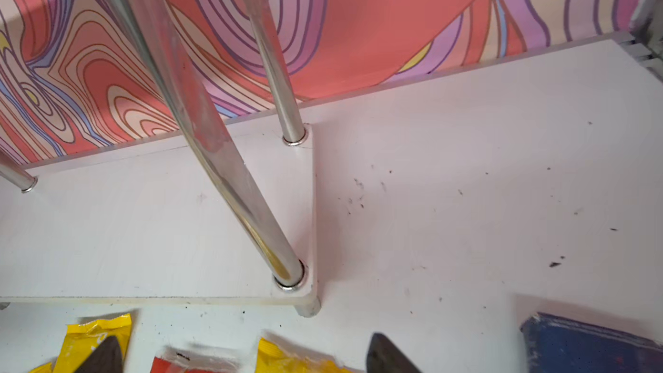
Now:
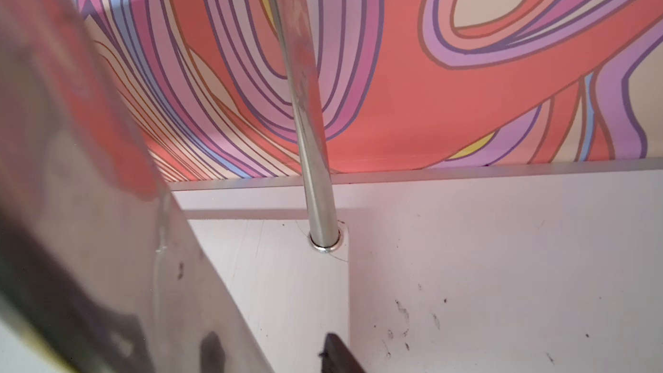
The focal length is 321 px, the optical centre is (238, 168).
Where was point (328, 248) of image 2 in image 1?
[297, 142]
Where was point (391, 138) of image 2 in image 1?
[349, 61]
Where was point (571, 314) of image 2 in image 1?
[477, 162]
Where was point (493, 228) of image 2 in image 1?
[428, 116]
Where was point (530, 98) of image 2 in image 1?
[453, 8]
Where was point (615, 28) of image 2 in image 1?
out of view
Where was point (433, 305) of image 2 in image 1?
[382, 176]
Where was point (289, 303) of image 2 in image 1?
[270, 182]
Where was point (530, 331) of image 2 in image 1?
[449, 179]
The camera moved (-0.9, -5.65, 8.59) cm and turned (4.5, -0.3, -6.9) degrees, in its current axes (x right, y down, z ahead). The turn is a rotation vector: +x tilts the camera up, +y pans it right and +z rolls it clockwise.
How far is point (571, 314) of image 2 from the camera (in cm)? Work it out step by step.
Match in image 1: (477, 162)
Lens distortion: small, but non-square pixels can throw off triangulation
Depth ≈ 25.5 cm
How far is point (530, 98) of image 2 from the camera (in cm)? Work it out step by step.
Match in image 1: (453, 8)
Lens distortion: small, but non-square pixels can throw off triangulation
Depth ≈ 33.7 cm
